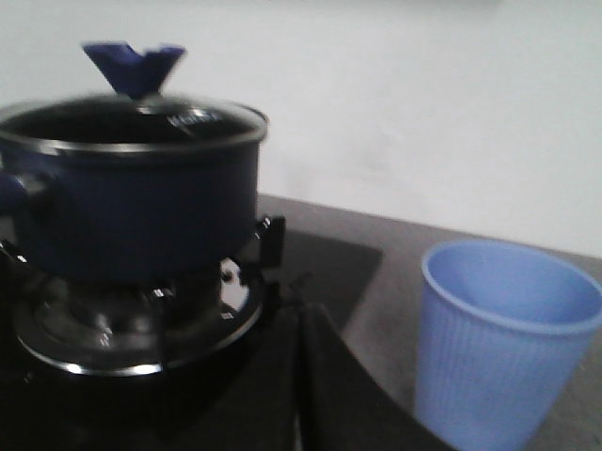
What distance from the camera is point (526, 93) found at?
0.450 meters

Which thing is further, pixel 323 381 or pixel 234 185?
pixel 234 185

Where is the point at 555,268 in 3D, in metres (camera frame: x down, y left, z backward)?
(0.028, -0.133, -0.242)

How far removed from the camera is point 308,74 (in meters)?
0.515

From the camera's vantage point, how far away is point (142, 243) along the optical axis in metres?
0.260

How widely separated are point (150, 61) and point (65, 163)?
0.088 meters

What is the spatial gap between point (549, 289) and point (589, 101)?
28.2cm

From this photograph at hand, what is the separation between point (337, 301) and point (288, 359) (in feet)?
0.992

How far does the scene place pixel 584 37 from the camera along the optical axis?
1.372 ft

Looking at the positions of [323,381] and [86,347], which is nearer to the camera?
[323,381]

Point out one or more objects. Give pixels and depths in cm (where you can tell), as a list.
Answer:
- glass lid (142, 116)
- blue knob (134, 64): 28.1 cm
- pot (133, 208): 25.0 cm
- pale blue ribbed cup (503, 339): 19.6 cm

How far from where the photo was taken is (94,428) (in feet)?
0.831

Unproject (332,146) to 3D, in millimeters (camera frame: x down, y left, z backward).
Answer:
(-79, -40, -536)

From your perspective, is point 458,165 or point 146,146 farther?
point 458,165

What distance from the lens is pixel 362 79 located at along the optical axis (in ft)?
1.628

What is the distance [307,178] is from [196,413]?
13.51 inches

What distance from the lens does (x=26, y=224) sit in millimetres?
253

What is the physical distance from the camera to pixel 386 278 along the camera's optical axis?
16.63 inches
